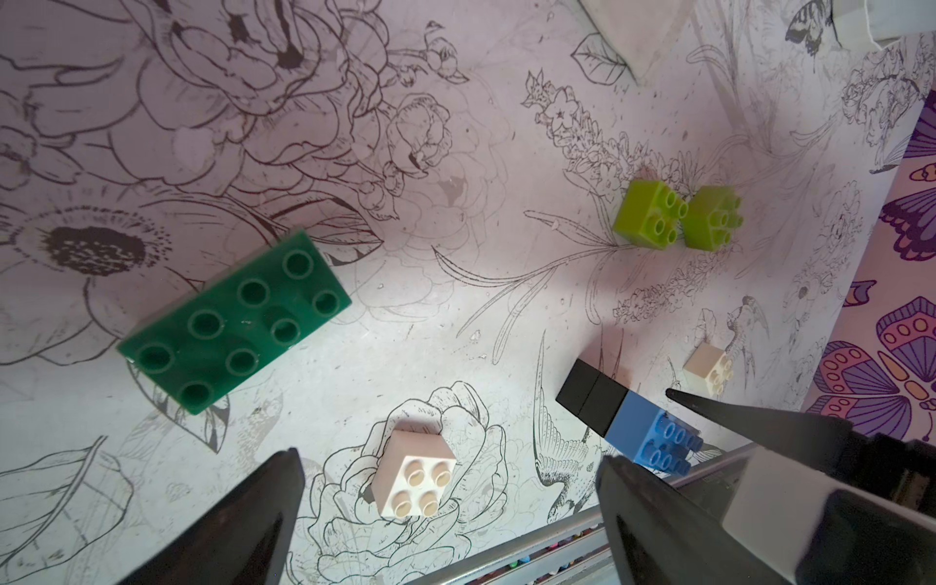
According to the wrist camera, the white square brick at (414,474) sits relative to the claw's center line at 5.7 centimeters down.
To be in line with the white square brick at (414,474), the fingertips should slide 1.8 centimeters left.
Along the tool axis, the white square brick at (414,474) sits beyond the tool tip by 4.0 centimeters.
